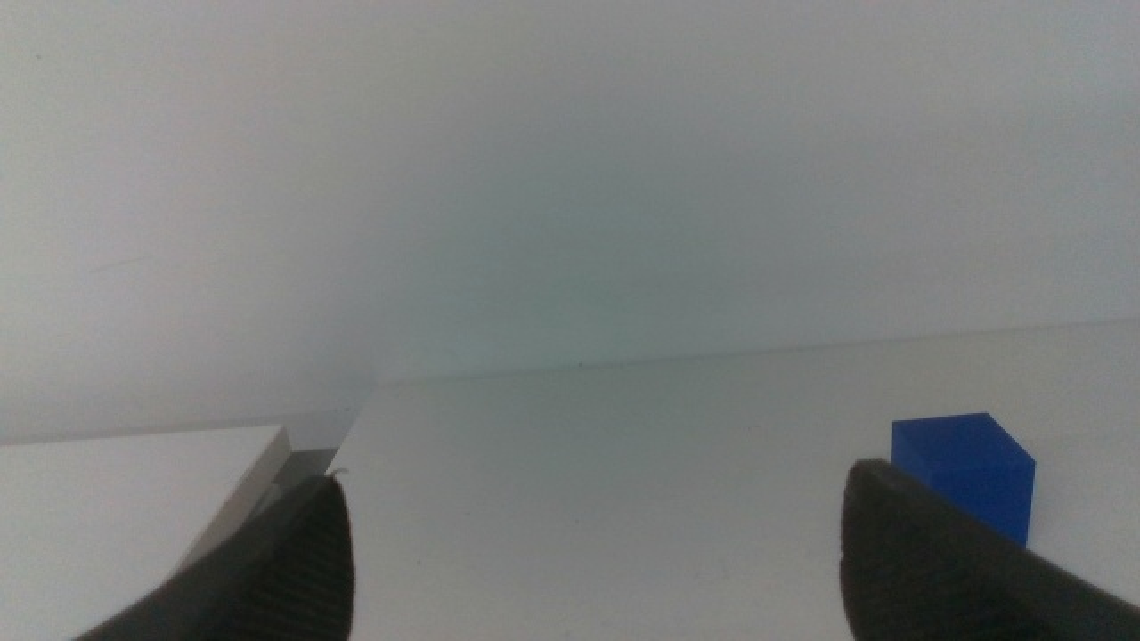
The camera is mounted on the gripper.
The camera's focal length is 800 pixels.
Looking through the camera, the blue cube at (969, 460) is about 38.3 cm away.
